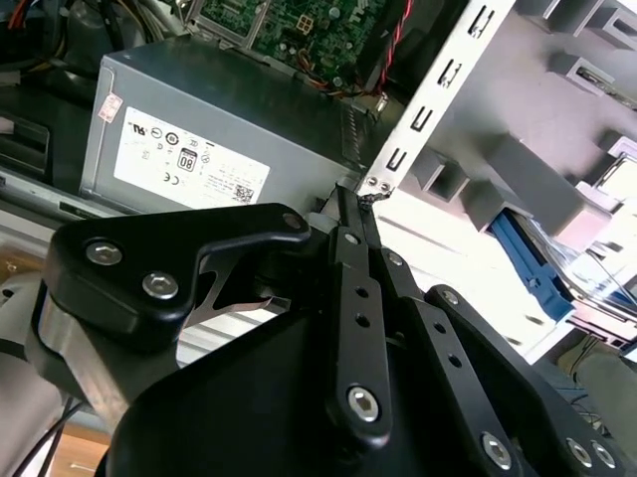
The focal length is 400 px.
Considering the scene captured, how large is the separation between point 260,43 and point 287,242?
25.0 cm

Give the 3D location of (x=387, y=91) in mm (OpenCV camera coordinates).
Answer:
(34, -70, 191)

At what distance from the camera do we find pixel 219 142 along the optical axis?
0.204 m

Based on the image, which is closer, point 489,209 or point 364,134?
point 364,134

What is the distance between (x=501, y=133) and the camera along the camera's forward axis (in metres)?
0.346

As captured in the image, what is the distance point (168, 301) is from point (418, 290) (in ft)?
0.233

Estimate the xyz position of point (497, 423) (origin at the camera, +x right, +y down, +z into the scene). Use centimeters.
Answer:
(3.2, 3.4, 7.0)

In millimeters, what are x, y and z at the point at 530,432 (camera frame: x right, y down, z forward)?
(45, 42, 83)

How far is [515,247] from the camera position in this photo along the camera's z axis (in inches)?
12.38

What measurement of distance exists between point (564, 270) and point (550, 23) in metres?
0.184

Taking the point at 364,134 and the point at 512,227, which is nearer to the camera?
the point at 364,134

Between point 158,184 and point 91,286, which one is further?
point 158,184

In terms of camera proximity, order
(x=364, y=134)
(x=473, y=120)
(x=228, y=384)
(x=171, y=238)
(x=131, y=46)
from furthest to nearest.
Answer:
1. (x=473, y=120)
2. (x=131, y=46)
3. (x=364, y=134)
4. (x=171, y=238)
5. (x=228, y=384)

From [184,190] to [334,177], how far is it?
84 millimetres

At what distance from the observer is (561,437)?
0.077 meters

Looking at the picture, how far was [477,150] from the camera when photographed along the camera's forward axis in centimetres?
35.6

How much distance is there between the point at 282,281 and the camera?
0.370ft

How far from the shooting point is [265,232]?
0.342 ft

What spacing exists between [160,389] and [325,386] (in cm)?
2.6

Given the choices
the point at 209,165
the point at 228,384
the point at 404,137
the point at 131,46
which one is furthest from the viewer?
the point at 131,46

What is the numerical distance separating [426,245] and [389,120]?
188 millimetres

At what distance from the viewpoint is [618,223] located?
39.5 cm

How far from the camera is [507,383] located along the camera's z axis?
0.306 ft
